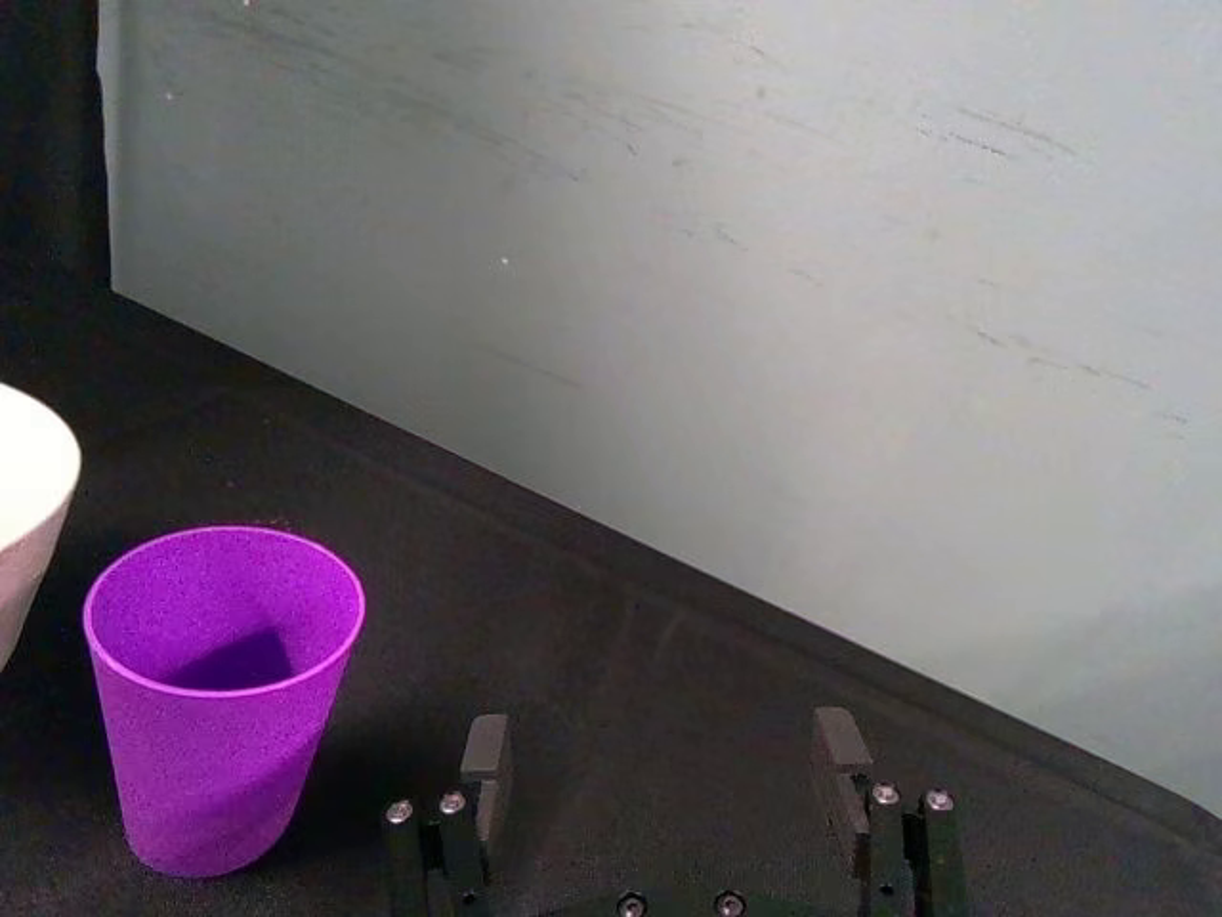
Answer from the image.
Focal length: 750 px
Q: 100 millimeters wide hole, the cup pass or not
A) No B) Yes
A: B
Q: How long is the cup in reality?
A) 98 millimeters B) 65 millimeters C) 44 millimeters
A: A
